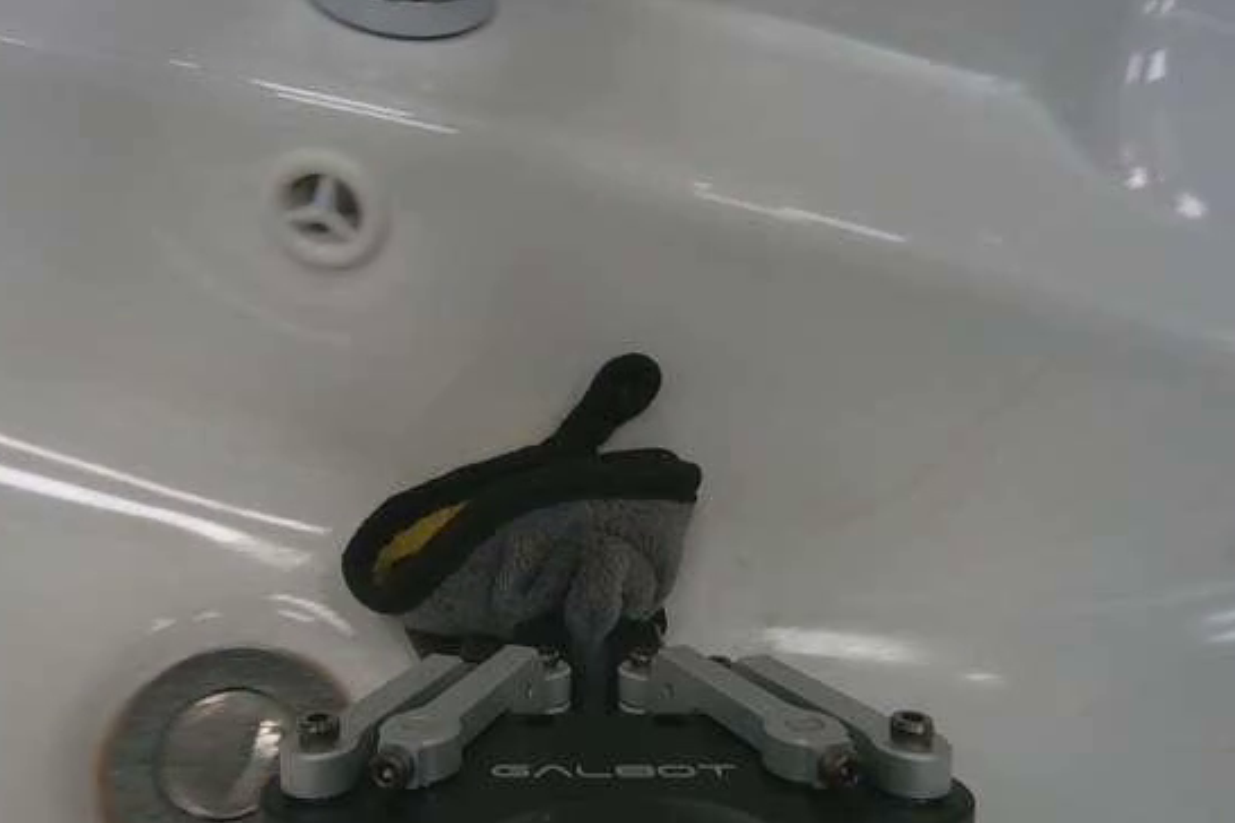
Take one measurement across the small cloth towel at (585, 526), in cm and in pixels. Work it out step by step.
Physical size ≈ 7.7 cm
Edge pixels: (413, 634), (688, 463)
Size in the image = √((688 - 413)² + (634 - 463)²) = 324 px
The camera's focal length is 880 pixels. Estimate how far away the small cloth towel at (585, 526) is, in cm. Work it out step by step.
Depth = focal length · physical size / size in the image = 880 · 7.7 / 324 = 20.9 cm
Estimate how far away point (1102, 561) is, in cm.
21.6
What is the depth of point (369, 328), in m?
0.224
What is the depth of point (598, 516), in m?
0.199
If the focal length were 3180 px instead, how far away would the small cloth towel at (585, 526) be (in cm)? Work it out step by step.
Depth = focal length · physical size / size in the image = 3180 · 7.7 / 324 = 75.6 cm
